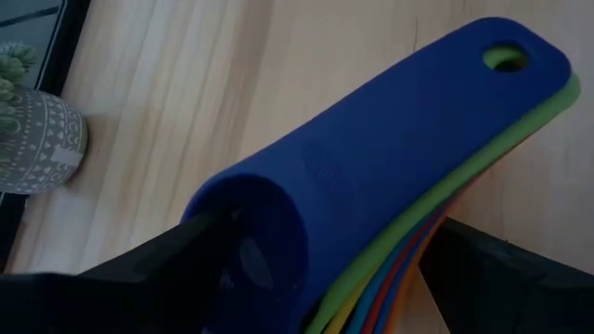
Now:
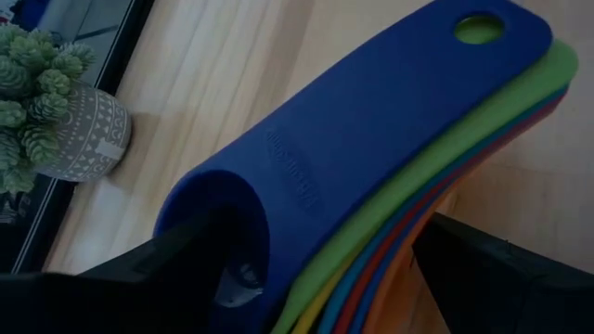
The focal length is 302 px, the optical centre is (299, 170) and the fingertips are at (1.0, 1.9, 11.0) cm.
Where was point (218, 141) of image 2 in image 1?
[189, 143]
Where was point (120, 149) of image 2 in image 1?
[78, 155]
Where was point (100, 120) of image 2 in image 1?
[52, 125]
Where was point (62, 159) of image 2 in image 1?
[13, 171]
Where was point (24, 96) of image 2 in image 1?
out of view
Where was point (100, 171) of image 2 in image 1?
[58, 180]
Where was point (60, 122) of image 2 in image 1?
[7, 132]
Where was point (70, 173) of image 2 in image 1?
[23, 186]
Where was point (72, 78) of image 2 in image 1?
[15, 82]
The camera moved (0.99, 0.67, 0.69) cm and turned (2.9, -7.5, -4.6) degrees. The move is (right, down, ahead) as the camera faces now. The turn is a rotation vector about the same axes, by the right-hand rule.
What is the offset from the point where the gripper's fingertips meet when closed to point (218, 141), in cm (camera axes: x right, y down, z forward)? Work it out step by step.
Same point in image 1: (189, 143)
Lens distortion: small
With the camera's turn undone = (189, 143) rotated by (-2.9, 7.5, 4.6) degrees = (234, 152)
Parallax in x = 234 - 218 = 16 px
Pixels from centre = 234 - 299 = -65 px
Depth = (focal length * move right - pixels from centre * move ahead) / parallax = (302 * 0.99 - (-65) * 0.69) / 16 = (298.98 - (-44.85)) / 16 = 343.83 / 16 = 21.5 cm
Right of the camera = (x - centre x) * depth / focal length = (218 - 299) * 21.5 / 302 = -5.8 cm
Down from the camera = (y - centre y) * depth / focal length = (141 - 170) * 21.5 / 302 = -2.1 cm
Offset = (right, down, depth) - fingertips = (-5.8, -2.1, 21.5) - (1.0, 1.9, 11.0) = (-6.8, -4.0, 10.5) cm
Between the fingers? no
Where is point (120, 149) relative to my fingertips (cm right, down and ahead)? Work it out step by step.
Same point in image 1: (78, 155)
Lens distortion: small
With the camera's turn undone = (78, 155) rotated by (-2.9, 7.5, 4.6) degrees = (135, 156)
Parallax in x = 135 - 120 = 15 px
Pixels from centre = 135 - 299 = -164 px
Depth = (focal length * move right - pixels from centre * move ahead) / parallax = (302 * 0.99 - (-164) * 0.69) / 15 = (298.98 - (-113.16)) / 15 = 412.14 / 15 = 27.5 cm
Right of the camera ≈ -16.5 cm
Down from the camera ≈ -1.9 cm
Offset = (right, down, depth) - fingertips = (-16.5, -1.9, 27.5) - (1.0, 1.9, 11.0) = (-17.5, -3.8, 16.5) cm
Between the fingers? no
